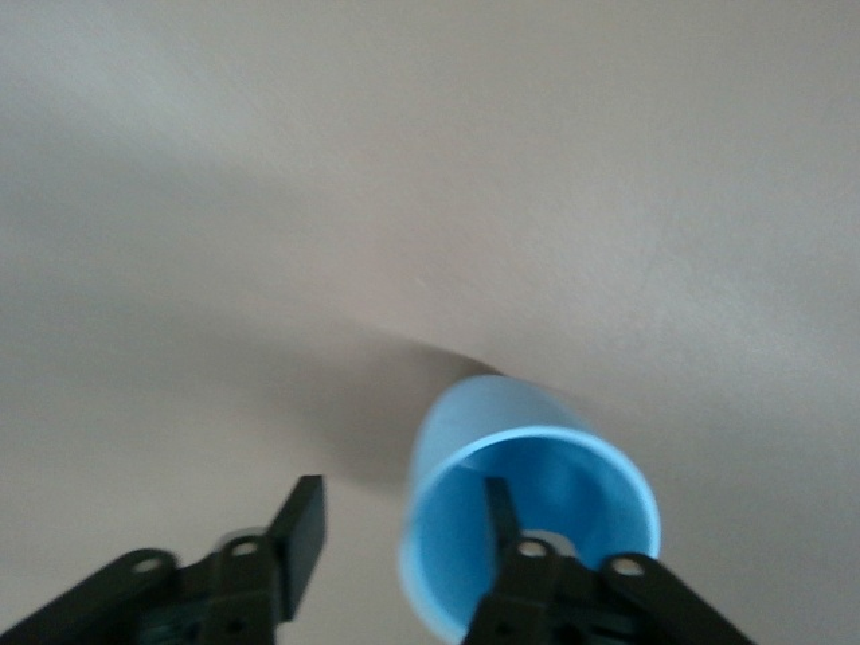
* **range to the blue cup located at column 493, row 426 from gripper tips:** 4.9 centimetres
